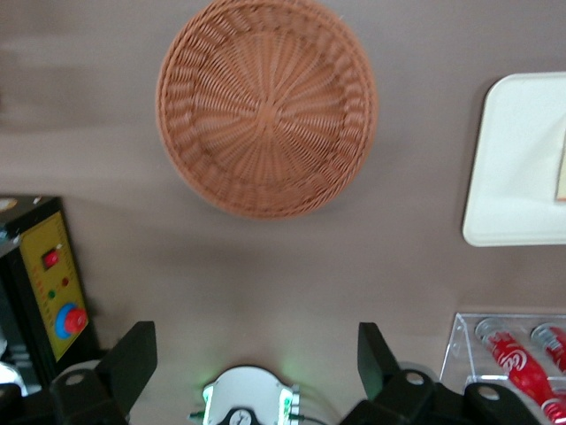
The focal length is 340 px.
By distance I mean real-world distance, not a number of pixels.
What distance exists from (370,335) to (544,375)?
0.556 metres

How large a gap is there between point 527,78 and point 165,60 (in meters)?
0.490

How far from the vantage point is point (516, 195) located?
543 mm

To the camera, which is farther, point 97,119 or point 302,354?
point 302,354

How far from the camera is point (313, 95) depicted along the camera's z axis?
48.1cm

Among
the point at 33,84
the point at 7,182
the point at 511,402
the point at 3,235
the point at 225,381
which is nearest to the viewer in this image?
the point at 511,402

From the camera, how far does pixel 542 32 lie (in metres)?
0.456

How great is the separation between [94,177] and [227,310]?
327 mm

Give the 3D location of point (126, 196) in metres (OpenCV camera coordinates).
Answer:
(-0.261, -0.035, 0.562)

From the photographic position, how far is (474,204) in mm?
550

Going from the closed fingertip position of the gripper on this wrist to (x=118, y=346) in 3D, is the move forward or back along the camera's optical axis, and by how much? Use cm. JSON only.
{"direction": "back", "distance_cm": 3.9}

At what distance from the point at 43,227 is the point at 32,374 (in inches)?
9.37

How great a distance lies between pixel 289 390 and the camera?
0.715 meters

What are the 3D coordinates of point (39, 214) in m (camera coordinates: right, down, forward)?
(-0.372, -0.004, 0.515)

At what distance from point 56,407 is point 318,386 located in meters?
0.708

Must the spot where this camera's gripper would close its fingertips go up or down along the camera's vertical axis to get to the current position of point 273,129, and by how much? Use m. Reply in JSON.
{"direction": "up", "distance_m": 0.180}

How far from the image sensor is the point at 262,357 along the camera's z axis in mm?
693

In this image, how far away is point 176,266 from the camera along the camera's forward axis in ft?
2.012

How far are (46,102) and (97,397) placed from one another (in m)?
0.556

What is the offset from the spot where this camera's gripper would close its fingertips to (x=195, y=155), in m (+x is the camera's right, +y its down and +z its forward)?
(-0.119, -0.143, 0.341)

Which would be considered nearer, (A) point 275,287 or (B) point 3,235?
(B) point 3,235

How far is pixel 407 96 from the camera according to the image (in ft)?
1.610

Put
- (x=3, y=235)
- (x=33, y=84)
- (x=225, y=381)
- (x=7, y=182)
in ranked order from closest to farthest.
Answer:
(x=3, y=235) → (x=33, y=84) → (x=7, y=182) → (x=225, y=381)

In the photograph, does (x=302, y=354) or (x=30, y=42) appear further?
(x=302, y=354)

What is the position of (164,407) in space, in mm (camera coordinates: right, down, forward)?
(-268, 423, 758)

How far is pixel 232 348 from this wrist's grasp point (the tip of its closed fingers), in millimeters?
570

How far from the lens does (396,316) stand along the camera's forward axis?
644 mm
